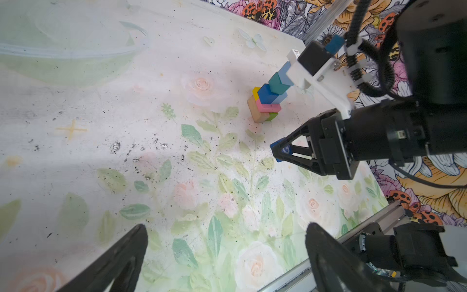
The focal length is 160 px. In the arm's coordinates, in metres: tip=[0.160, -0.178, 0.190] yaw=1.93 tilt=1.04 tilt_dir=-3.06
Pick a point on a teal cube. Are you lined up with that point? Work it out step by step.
Teal cube: at (278, 87)
Spot straight below the gripper: (171, 238)
Offset right in the picture ≈ 0.161 m
Offset up in the picture ≈ 0.258 m
Picture right, in the arm's axes = (cos(yaw), sin(yaw)) = (cos(1.93), sin(1.93)) = (-0.352, 0.936)
Picture up, in the arm's axes = (-sin(yaw), cos(yaw)) = (-0.936, -0.352)
Move = offset right * picture right + offset up * picture up = 0.161 * (-0.352, 0.936) + 0.258 * (-0.936, -0.352) = (-0.298, 0.060) m
Goal = tip + move = (0.160, -0.178) + (-0.298, 0.060) = (-0.138, -0.118) m
Length of the move = sqrt((-0.298)^2 + 0.060^2) = 0.304 m
Lined up (within 0.02 m)? 0.304 >= 0.02, so no
